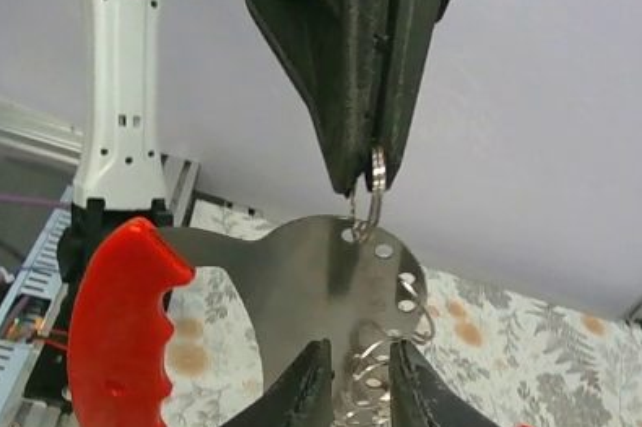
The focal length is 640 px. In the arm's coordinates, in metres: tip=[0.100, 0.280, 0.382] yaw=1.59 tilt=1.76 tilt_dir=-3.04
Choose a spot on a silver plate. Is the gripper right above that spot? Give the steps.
Silver plate: at (329, 258)
Going straight down, the gripper lands: below the image
Offset right in the image ~ -0.013 m
Offset up in the image ~ 0.020 m
Image right, in the arm's axes = (cos(yaw), sin(yaw)) = (cos(1.59), sin(1.59)) = (-0.019, 1.000)
Image up, in the arm's axes = (-sin(yaw), cos(yaw)) = (-1.000, -0.019)
Move = offset right * image right + offset up * image up = -0.013 * (-0.019, 1.000) + 0.020 * (-1.000, -0.019) = (-0.020, -0.013) m
New position = tip + move = (0.100, 0.280) + (-0.020, -0.013) = (0.080, 0.267) m
Distance to move = sqrt((-0.020)**2 + (-0.013)**2) = 0.024 m
Lined up (within 0.02 m)? 0.024 >= 0.02, so no
